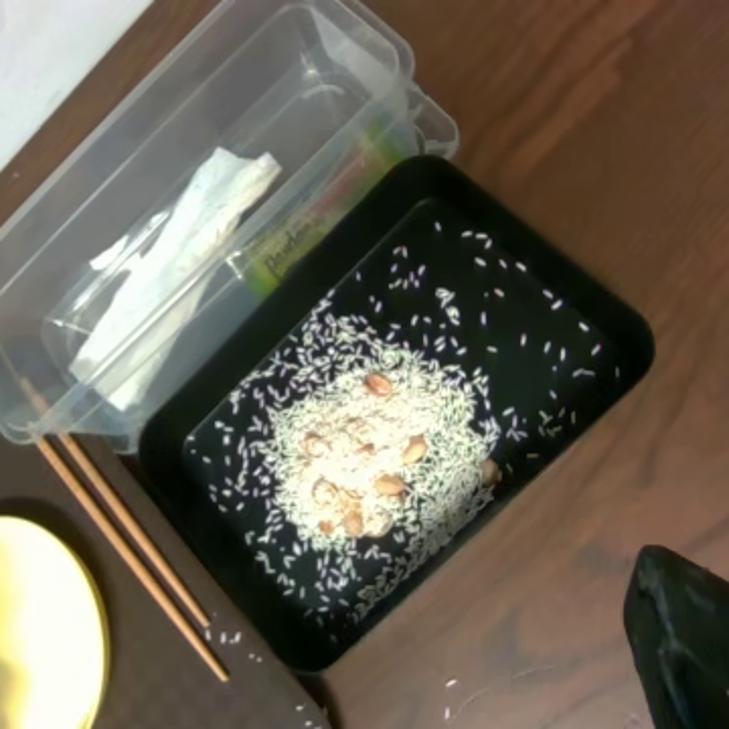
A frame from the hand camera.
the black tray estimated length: 0.287 m.
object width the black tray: 0.191 m.
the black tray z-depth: 0.387 m.
